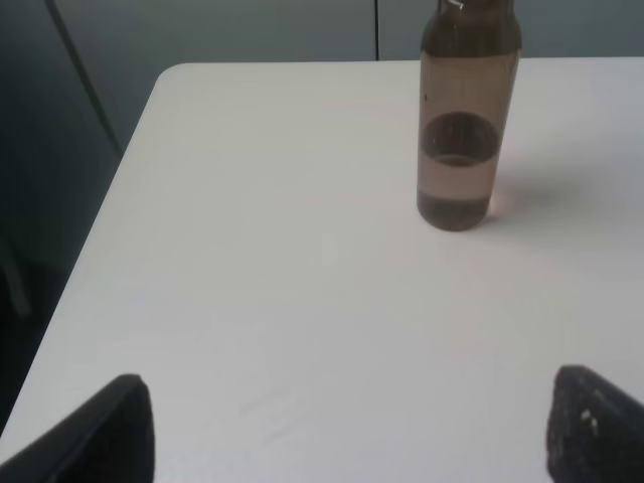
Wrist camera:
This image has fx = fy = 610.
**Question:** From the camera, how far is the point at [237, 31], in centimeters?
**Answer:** 79.5 cm

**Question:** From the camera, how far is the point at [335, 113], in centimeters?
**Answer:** 61.4 cm

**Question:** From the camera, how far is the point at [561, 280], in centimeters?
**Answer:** 46.3 cm

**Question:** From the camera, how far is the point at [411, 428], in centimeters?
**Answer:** 39.7 cm

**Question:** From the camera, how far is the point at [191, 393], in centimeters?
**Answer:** 42.3 cm

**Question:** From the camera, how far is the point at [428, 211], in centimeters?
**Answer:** 50.1 cm

